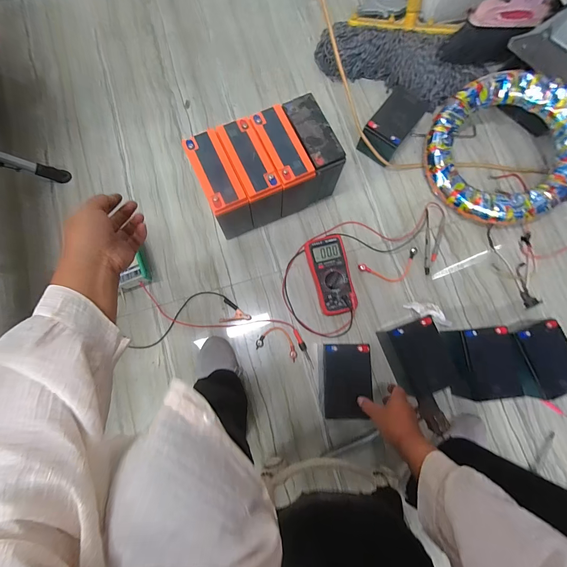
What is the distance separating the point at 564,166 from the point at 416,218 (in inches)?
14.74

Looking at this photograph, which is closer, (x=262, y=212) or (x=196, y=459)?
(x=196, y=459)

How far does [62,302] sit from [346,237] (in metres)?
0.660

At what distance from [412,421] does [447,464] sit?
97mm

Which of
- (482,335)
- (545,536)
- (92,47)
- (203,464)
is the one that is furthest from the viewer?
(92,47)

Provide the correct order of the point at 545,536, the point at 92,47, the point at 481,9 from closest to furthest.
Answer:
1. the point at 545,536
2. the point at 481,9
3. the point at 92,47

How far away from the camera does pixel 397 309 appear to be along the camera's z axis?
766mm

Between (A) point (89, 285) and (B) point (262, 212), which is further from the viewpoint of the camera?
(B) point (262, 212)

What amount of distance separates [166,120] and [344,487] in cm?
110.6

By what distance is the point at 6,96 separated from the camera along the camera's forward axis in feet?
3.020

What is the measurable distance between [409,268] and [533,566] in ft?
2.004

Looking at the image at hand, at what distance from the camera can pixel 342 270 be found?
2.422ft

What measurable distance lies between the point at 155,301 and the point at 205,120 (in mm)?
554

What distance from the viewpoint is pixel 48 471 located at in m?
0.212

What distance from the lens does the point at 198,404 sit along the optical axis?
0.951 feet

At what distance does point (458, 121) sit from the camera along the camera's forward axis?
79.4 centimetres

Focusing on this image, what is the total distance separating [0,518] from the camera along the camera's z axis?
0.632ft

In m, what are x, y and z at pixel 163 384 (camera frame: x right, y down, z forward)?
(-0.300, 0.252, 0.735)

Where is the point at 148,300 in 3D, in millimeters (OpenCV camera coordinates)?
(-351, 43, 767)

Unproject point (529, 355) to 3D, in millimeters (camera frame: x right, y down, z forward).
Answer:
(543, 158, 651)

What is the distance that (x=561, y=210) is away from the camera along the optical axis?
82.0cm

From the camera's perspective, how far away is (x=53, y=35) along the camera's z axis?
972mm

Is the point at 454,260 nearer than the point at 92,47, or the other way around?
the point at 454,260
